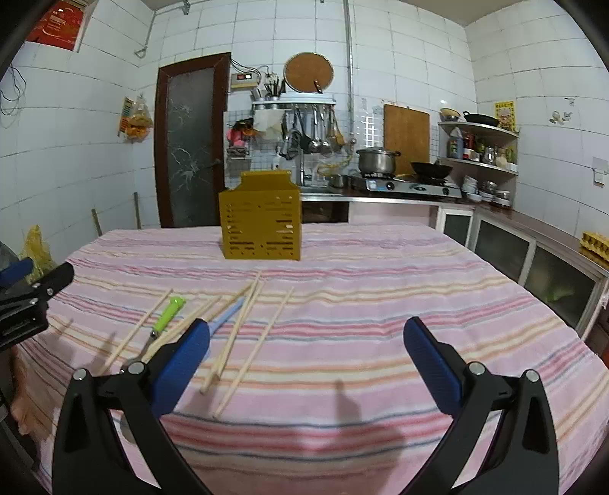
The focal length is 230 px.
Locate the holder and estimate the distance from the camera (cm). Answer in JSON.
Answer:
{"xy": [260, 228], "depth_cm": 42.8}

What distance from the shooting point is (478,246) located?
4.173 ft

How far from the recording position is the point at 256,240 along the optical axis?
0.436 meters

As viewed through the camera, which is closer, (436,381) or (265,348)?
(436,381)

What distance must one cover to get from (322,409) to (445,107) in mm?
2315

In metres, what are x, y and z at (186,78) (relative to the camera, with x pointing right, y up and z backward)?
(-0.966, 1.396, -1.339)

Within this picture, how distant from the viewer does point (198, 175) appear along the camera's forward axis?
1658 millimetres

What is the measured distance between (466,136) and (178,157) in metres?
2.384

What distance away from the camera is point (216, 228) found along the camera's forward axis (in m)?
0.619

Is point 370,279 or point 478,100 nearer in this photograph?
point 370,279

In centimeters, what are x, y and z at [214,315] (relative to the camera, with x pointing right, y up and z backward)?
(-11.6, -8.4, -27.6)

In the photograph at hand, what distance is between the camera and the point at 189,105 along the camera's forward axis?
1.434 m

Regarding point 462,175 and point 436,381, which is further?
point 462,175

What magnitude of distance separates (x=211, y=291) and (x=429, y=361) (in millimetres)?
317

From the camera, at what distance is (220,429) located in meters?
0.133

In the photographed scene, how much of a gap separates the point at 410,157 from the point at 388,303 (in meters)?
1.754

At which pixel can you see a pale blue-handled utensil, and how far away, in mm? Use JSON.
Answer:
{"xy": [228, 315], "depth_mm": 277}

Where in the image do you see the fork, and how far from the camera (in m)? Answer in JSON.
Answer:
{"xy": [163, 318], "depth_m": 0.256}

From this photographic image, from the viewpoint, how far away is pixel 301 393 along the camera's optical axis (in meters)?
0.175

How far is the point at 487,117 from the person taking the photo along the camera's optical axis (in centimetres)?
117.7

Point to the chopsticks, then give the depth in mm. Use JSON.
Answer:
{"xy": [252, 352], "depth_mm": 221}
